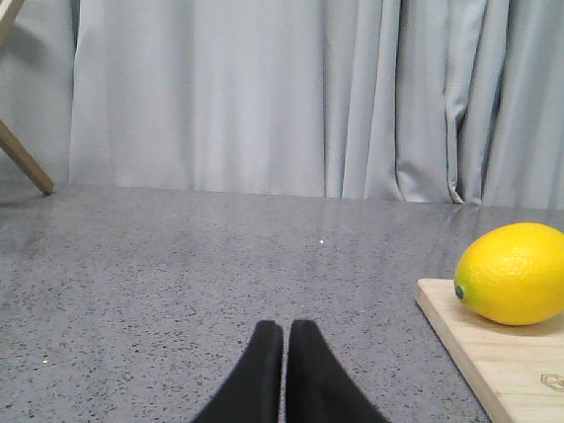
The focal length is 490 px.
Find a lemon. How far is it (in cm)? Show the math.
Location: (521, 273)
Edge pixels: (520, 222), (520, 325)
Size in pixels = 325 - 222 = 103 px
Physical size ≈ 6.8 cm
Distance from the camera = focal length * physical size / size in pixels = 490 * 6.8 / 103 = 32.3 cm
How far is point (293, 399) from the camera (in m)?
0.095
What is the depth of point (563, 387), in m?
0.267
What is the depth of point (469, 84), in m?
0.665
